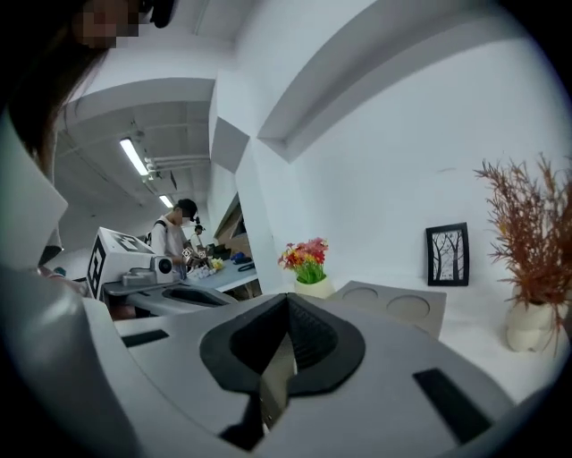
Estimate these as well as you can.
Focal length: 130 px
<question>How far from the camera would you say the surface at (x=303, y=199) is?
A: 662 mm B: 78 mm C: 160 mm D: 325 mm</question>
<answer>A: 662 mm</answer>
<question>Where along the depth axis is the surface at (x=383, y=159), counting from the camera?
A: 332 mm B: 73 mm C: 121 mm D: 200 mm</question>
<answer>A: 332 mm</answer>
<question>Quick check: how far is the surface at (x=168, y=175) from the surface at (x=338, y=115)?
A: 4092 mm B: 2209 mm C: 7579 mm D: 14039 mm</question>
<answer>A: 4092 mm</answer>
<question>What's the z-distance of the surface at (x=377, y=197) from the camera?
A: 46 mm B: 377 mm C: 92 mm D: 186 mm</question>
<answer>B: 377 mm</answer>
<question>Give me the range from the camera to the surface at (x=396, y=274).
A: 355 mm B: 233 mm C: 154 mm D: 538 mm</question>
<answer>A: 355 mm</answer>
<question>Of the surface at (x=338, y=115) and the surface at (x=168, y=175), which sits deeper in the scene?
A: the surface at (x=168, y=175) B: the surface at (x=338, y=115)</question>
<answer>A: the surface at (x=168, y=175)</answer>
